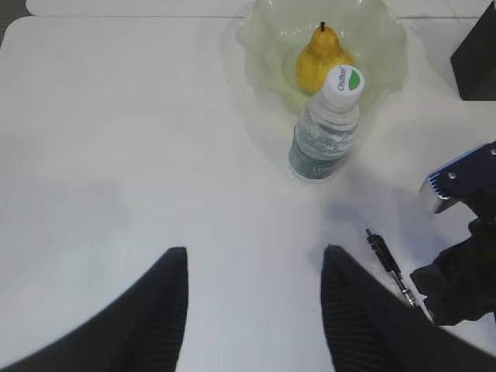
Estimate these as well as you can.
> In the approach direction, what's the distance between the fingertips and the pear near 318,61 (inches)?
Along where the gripper points, the separation between its tips and the pear near 318,61 is 15.0 inches.
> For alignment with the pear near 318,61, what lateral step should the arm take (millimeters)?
With respect to the gripper tips, the lateral displacement of the pear near 318,61 is 79 millimeters to the right.
